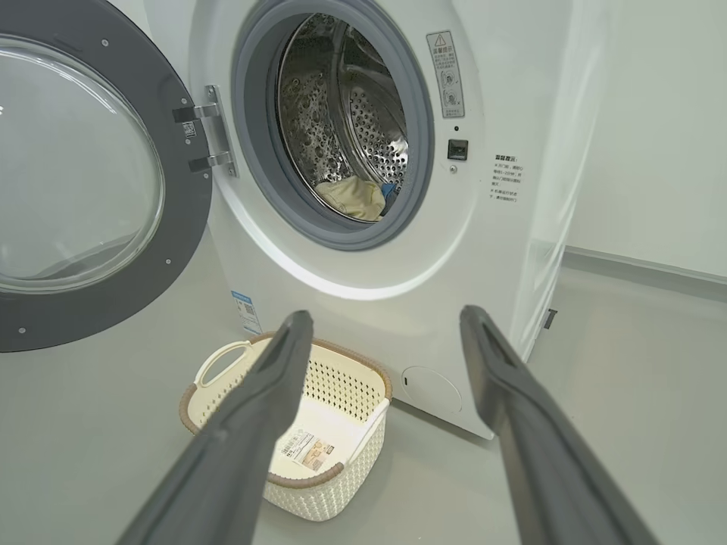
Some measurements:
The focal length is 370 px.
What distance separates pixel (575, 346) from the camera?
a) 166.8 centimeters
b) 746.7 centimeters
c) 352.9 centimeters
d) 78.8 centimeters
d

